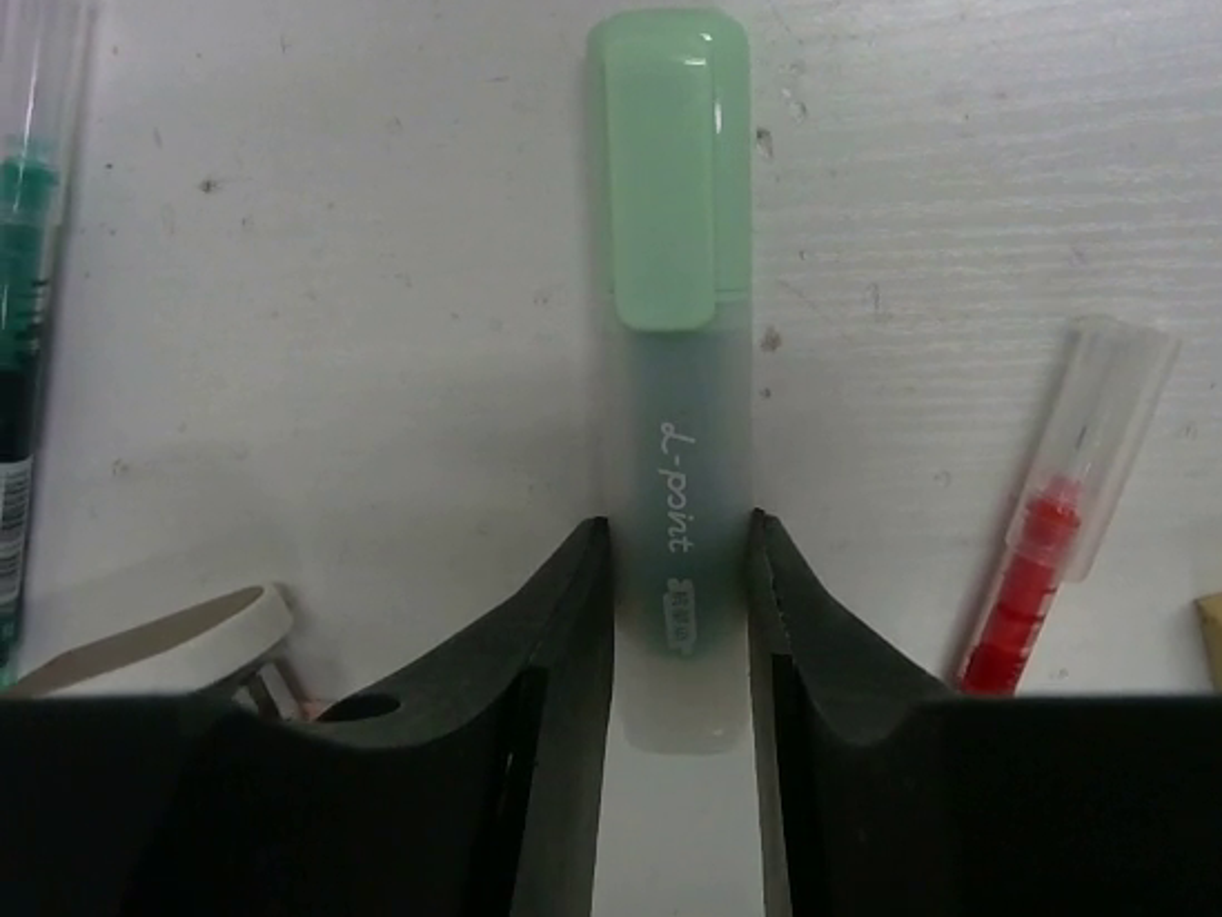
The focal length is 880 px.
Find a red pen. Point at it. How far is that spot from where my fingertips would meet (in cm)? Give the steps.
Where the fingertips would meet: pixel (685, 538), depth ~ 14.9 cm
Red pen: pixel (1116, 375), depth ~ 13.9 cm
Forward = object depth - fingertip depth = 13.9 - 14.9 = -1.0 cm
Right of the fingertips ~ 6.9 cm
Down from the fingertips ~ -2.7 cm
Straight-line distance = sqrt(forward**2 + right**2 + down**2) = sqrt((-1.0)**2 + 6.9**2 + (-2.7)**2) = 7.5 cm
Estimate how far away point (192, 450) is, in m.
0.158
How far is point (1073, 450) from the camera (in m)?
0.142
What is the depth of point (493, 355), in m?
0.148
